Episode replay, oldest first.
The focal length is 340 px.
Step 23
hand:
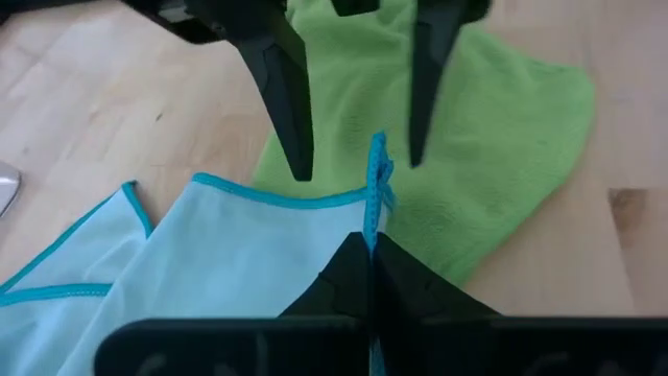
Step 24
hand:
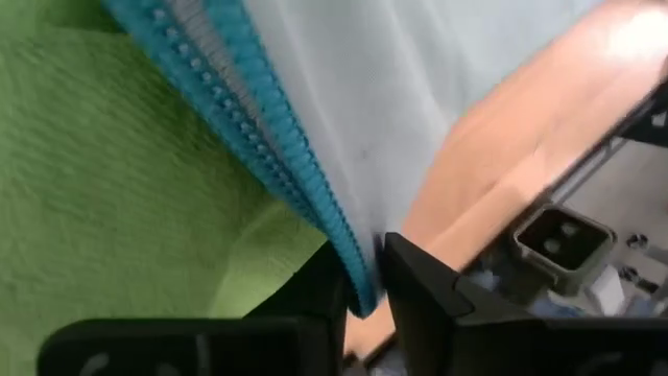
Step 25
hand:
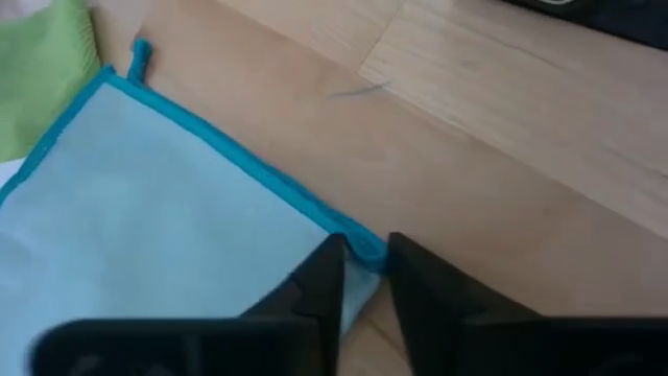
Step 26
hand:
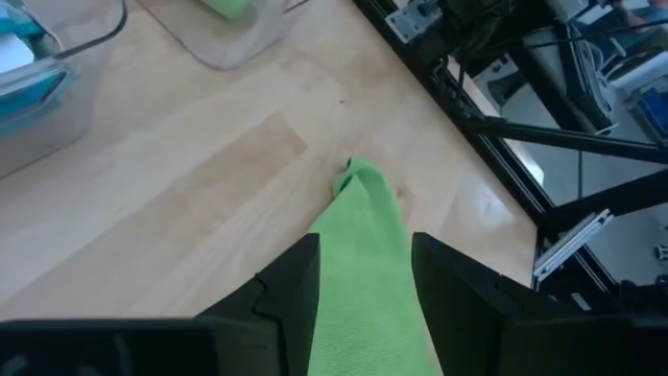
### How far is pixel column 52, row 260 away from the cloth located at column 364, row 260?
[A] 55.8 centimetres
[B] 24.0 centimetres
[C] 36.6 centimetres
B

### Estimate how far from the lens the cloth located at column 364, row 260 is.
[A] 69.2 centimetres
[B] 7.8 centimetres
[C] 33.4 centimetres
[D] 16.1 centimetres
C

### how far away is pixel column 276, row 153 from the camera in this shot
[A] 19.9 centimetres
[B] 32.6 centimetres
B

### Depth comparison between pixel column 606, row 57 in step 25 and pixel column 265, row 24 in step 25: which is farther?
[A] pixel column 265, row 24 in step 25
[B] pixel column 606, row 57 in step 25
A

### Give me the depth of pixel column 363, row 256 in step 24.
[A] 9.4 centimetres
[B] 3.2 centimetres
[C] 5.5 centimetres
A

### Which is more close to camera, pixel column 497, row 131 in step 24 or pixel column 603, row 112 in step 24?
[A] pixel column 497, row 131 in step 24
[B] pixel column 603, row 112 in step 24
A

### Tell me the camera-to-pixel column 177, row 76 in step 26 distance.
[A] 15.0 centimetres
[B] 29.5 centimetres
B

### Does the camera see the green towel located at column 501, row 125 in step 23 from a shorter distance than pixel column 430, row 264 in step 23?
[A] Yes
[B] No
B

